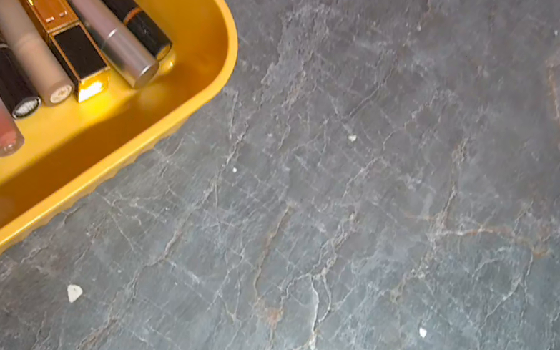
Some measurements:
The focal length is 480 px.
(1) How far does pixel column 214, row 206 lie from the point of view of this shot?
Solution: About 31 cm
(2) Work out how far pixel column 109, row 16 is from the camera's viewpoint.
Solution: About 30 cm
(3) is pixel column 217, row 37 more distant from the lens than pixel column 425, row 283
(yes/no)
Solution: No
